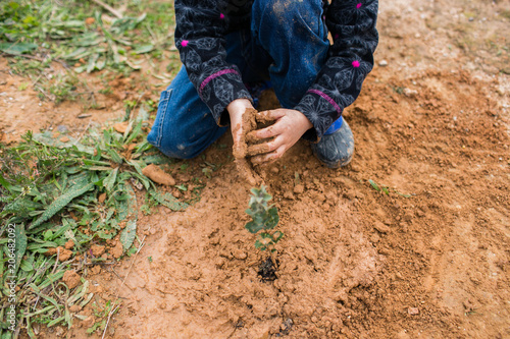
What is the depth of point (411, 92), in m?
1.03
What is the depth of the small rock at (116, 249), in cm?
83.7
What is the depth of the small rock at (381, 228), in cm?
84.8
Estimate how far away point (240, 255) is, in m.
0.82
